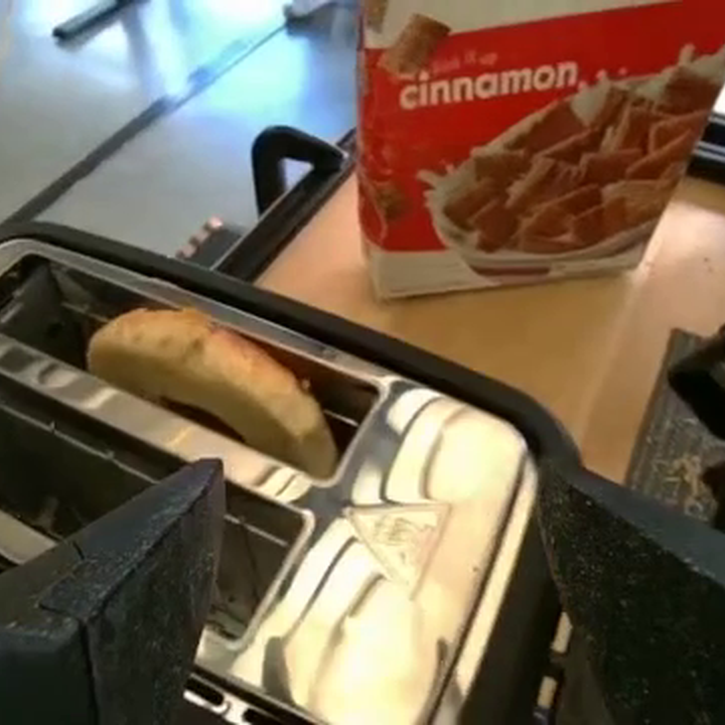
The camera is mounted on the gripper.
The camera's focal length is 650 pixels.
Input: What's the remaining forward stroke to the bagel, in cm? Answer in a sentence.
Output: I'd say 8.3 centimetres.
Input: How should I move, left or right, to get my gripper in line with the bagel? Tell me briefly.
Output: From what I can see, left.
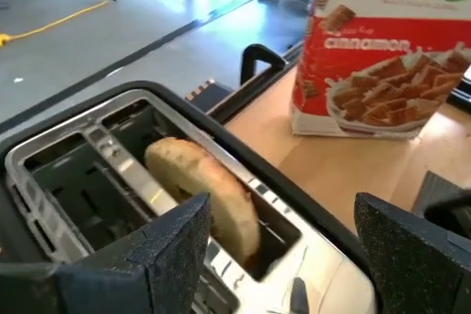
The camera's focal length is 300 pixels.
Input: What's the remaining forward stroke to the toaster seen at (96, 180), in cm? Answer in a sentence.
Output: I'd say 6.8 centimetres.
Input: How should I move, left or right, to get my gripper in line with the toaster seen at (96, 180)? Tell me briefly.
Output: From what I can see, left.
